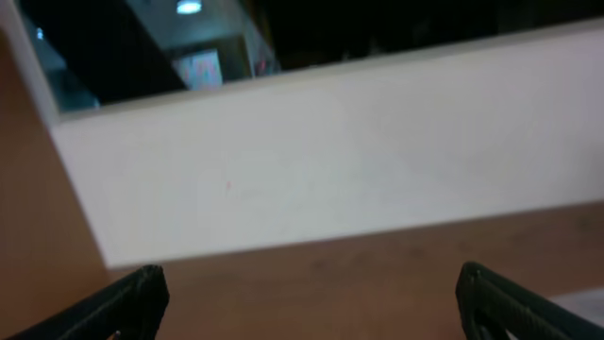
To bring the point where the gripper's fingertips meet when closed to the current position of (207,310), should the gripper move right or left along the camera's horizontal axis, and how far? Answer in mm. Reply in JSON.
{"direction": "left", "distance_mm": 177}

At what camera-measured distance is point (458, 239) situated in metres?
0.631

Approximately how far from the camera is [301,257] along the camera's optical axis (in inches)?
26.20

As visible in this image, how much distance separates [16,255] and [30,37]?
1.443 ft

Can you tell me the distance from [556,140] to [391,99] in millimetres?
361

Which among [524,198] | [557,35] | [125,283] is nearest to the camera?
[125,283]

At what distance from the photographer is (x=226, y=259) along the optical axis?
0.713 m

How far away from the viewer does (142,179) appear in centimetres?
69.7

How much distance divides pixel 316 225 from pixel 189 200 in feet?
0.984

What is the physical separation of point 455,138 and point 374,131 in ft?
0.562

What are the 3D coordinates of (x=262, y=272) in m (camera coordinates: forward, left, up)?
(0.641, 0.087, -0.213)

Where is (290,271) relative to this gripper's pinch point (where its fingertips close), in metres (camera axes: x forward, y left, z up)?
(0.530, 0.028, -0.172)

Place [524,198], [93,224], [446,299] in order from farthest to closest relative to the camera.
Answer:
1. [93,224]
2. [524,198]
3. [446,299]

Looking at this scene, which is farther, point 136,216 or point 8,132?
point 136,216

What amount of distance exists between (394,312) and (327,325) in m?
0.109

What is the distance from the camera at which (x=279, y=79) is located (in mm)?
619

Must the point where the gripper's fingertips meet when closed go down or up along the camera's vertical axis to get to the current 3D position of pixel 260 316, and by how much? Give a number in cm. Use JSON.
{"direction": "down", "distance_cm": 21.5}

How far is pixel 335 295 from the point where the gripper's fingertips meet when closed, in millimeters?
485

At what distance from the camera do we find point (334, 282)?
22.45 inches

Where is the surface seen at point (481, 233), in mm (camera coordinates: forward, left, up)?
(638, -372, -132)

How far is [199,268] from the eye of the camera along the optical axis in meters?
0.693

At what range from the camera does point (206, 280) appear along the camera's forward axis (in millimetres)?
646

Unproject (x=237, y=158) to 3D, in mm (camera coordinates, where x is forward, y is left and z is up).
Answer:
(672, 147, 28)

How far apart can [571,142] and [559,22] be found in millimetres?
242

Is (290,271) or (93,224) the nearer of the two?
(290,271)

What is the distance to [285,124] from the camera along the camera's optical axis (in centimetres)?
64.5
